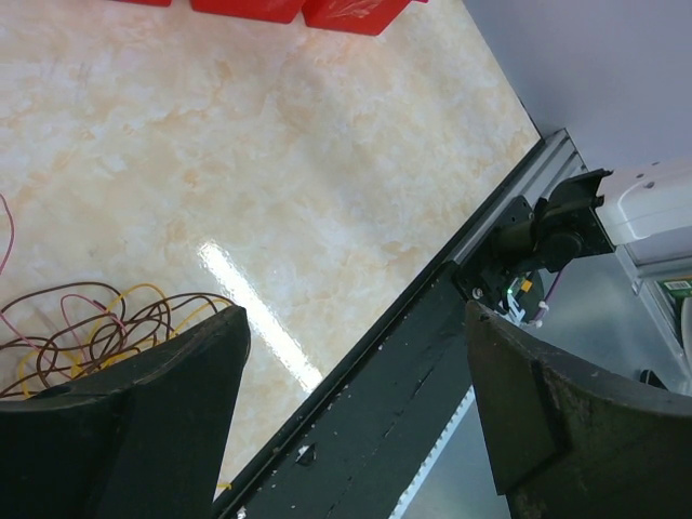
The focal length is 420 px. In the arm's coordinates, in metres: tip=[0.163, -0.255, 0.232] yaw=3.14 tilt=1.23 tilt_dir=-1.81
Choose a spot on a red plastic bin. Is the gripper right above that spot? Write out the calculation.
Red plastic bin: pixel (349, 18)
Spot straight below the gripper: (202, 353)
Error right in the picture ≈ 0.110 m
Error up in the picture ≈ 0.353 m
Picture right, in the arm's axes = (cos(yaw), sin(yaw)) = (cos(3.14), sin(3.14)) = (-1.000, 0.002)
Picture up, in the arm's axes = (-sin(yaw), cos(yaw)) = (-0.002, -1.000)
Move = error right · picture right + error up · picture up = 0.110 · (-1.000, 0.002) + 0.353 · (-0.002, -1.000) = (-0.111, -0.353) m
Goal = tip + move = (0.163, -0.255) + (-0.111, -0.353) = (0.052, -0.608) m
Distance to move = √((-0.111)² + (-0.353)²) = 0.370 m
Lined up (within 0.02 m)? 0.370 ≥ 0.02, so no
